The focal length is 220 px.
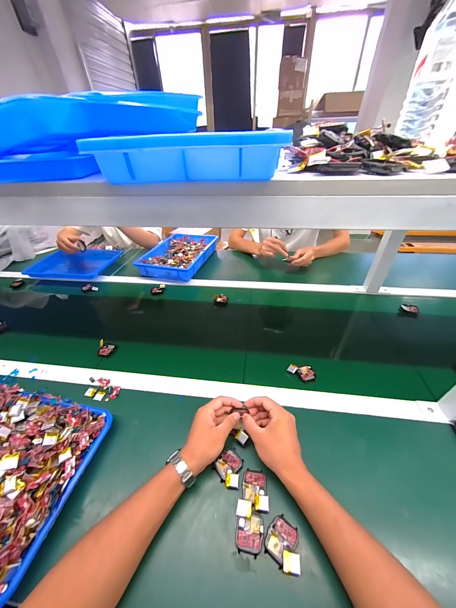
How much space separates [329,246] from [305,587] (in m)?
0.972

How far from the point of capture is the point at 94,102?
0.844ft

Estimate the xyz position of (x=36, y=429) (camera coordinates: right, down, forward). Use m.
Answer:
(-0.342, 0.223, 0.391)

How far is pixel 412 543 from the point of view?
305 mm

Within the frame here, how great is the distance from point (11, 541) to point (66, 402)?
19.9cm

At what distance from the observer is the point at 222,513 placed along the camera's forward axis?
338 mm

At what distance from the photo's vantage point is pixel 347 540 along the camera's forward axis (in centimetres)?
26.6

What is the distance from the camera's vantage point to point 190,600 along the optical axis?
0.899ft

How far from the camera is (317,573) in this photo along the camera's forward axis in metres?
0.290

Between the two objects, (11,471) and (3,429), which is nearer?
(11,471)

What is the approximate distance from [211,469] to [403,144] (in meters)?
0.553

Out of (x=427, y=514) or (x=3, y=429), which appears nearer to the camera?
(x=427, y=514)

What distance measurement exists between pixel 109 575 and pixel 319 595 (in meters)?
0.262

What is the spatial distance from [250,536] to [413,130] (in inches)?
27.91

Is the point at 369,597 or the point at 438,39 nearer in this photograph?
the point at 369,597

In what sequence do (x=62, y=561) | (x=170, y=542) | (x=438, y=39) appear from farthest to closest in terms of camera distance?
(x=438, y=39), (x=170, y=542), (x=62, y=561)

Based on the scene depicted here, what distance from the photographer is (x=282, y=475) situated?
320 mm

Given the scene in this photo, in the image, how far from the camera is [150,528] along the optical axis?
0.985 feet

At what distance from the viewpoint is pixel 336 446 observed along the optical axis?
41.6 cm

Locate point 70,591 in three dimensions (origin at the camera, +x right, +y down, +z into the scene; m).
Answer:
(-0.176, 0.321, 0.245)

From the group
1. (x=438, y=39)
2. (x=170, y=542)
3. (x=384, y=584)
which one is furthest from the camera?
(x=438, y=39)

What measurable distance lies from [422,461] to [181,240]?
105.5cm

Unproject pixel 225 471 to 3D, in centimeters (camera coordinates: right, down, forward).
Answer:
(-0.5, 28.5, 37.4)
